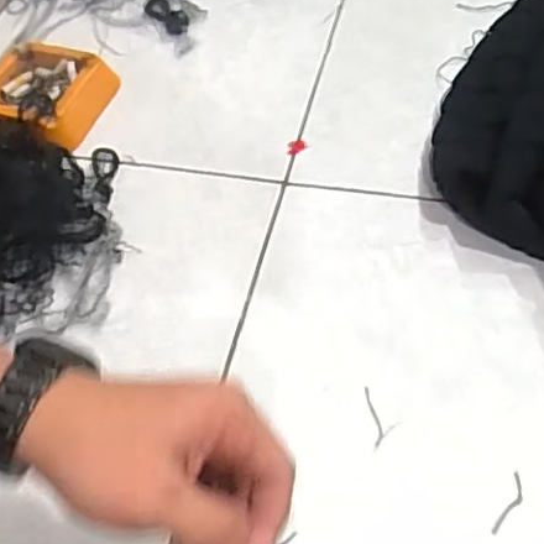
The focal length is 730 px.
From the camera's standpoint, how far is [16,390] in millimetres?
317

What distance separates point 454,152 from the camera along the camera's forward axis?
2.009 ft

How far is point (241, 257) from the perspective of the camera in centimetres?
59.3

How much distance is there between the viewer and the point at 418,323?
539 millimetres

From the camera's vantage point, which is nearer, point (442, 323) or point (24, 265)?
point (442, 323)

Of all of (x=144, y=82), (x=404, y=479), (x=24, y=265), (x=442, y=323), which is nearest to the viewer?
(x=404, y=479)

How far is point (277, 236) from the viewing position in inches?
23.78

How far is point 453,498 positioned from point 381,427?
2.50 inches

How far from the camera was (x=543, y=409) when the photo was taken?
1.614 feet

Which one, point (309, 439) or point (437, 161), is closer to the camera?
point (309, 439)

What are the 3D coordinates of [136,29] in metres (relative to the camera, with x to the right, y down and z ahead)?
(-0.144, -0.258, 0.765)

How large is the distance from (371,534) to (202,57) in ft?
1.578

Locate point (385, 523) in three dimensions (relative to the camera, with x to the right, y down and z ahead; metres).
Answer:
(0.071, 0.155, 0.466)

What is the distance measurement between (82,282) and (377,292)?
233 millimetres

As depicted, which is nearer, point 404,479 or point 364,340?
point 404,479

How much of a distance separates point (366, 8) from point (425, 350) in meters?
0.407

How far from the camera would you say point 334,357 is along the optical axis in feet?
1.743

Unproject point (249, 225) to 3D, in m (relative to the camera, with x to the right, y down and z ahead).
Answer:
(-0.019, -0.039, 0.609)

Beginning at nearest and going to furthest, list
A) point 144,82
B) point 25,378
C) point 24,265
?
point 25,378 → point 24,265 → point 144,82

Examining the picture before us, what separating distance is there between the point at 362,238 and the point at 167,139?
21.3 cm

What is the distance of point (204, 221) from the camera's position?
615 millimetres

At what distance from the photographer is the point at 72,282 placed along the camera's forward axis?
59.2cm

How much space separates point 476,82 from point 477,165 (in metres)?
0.115
